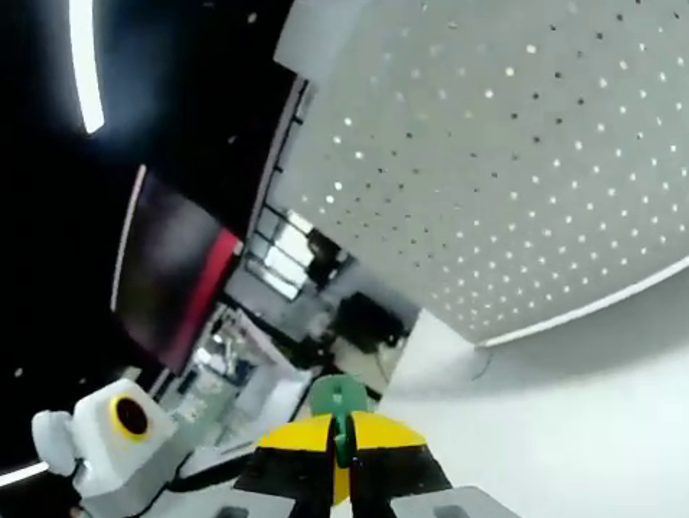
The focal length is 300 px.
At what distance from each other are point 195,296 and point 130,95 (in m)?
1.994

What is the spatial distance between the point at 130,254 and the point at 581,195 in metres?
0.949

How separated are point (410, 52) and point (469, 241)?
0.193 meters

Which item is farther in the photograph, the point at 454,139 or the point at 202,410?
the point at 202,410

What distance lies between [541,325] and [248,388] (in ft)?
14.357

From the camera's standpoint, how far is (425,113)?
22.5 cm

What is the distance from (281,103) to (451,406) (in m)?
3.949

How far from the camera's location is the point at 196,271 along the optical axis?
0.679 m

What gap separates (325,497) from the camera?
54mm

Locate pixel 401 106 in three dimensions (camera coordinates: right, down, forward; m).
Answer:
(0.047, -0.128, 0.230)

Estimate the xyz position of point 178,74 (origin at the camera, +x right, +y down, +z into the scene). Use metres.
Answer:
(-1.329, -1.506, 1.864)

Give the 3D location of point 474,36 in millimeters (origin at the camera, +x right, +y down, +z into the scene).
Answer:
(92, -158, 159)

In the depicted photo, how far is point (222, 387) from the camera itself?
4.720 metres

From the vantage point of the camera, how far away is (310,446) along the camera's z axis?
0.252 feet

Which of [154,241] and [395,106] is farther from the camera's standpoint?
[154,241]

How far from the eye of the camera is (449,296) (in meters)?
0.375

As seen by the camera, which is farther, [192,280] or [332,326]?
[332,326]

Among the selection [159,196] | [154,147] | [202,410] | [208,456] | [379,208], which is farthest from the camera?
[202,410]

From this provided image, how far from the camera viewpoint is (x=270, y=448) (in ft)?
0.244

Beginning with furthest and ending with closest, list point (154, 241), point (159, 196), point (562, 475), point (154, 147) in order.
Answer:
point (154, 147) > point (154, 241) > point (159, 196) > point (562, 475)

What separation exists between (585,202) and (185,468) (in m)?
0.354

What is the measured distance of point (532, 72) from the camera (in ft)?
0.512

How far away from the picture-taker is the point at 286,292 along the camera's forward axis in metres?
5.586
